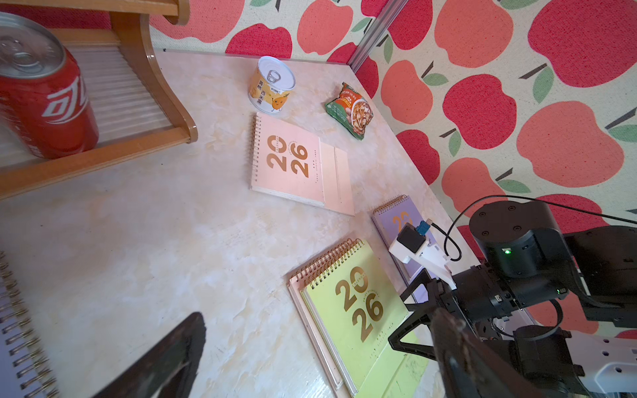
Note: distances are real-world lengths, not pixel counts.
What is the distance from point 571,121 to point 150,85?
80.1 centimetres

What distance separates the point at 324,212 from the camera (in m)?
0.409

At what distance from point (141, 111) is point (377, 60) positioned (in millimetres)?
684

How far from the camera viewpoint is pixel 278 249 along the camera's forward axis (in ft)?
1.083

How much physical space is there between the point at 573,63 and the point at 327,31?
54.0cm

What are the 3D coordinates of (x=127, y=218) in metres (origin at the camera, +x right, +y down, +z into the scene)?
(-0.212, 0.025, 0.253)

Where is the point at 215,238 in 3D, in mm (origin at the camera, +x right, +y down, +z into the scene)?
(-129, 53, 292)

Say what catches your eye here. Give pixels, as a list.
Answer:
- red cola can (45, 92)

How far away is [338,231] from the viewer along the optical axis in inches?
15.98

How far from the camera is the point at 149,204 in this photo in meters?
0.269

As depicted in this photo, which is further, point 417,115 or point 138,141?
point 417,115

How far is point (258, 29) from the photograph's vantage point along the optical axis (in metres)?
0.485

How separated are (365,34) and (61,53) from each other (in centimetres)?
73.4

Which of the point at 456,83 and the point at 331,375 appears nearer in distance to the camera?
the point at 331,375

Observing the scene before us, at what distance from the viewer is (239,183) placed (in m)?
0.344

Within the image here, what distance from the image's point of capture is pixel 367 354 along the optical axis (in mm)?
315

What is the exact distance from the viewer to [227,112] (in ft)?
1.282
